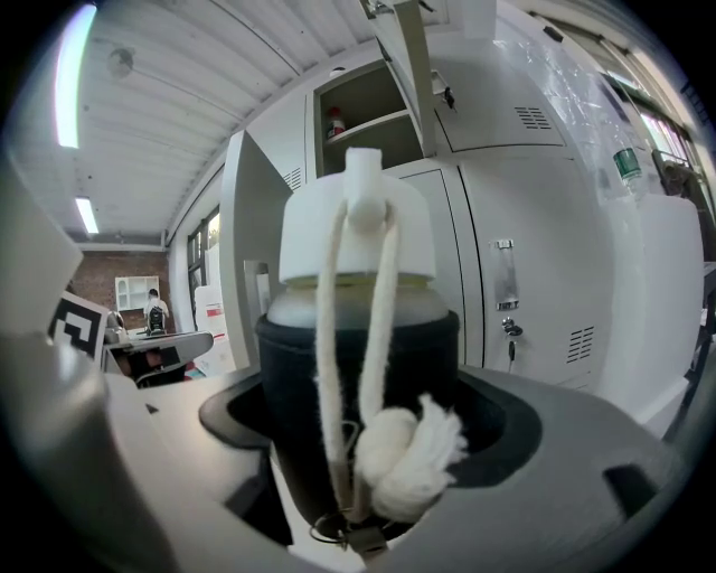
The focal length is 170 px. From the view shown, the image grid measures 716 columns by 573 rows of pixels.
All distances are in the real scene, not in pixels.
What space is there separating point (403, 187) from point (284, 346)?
88 millimetres

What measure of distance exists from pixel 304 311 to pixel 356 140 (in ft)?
1.72

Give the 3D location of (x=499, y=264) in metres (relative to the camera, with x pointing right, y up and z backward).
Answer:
(0.220, 0.030, -0.219)

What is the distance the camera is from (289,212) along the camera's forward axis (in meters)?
0.08

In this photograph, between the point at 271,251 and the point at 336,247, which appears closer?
the point at 336,247

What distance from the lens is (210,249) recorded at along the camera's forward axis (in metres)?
2.14

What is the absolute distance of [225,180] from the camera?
12.3 cm

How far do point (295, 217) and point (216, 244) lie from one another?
9.634 ft

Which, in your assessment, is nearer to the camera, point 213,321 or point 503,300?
point 503,300

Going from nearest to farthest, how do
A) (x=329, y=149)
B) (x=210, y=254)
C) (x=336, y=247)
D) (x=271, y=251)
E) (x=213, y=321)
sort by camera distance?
1. (x=336, y=247)
2. (x=271, y=251)
3. (x=329, y=149)
4. (x=213, y=321)
5. (x=210, y=254)

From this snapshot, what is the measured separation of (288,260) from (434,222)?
26.1 centimetres

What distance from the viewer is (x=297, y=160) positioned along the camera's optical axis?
37.6cm

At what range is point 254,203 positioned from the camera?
155 mm

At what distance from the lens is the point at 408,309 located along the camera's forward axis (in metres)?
0.07

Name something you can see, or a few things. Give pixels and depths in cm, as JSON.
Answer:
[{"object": "cup", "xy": [427, 362], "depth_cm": 5.9}]

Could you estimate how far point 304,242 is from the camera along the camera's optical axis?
2.75 inches

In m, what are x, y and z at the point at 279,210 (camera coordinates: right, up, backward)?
(-0.112, 0.102, -0.211)

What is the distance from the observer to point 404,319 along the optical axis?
0.06m
